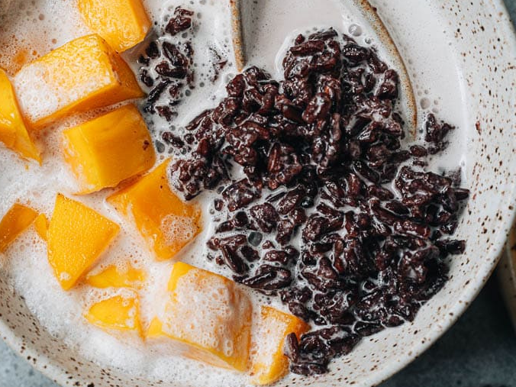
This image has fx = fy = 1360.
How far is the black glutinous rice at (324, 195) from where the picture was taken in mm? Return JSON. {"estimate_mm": 356}
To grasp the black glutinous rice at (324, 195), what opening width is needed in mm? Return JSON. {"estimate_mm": 69}
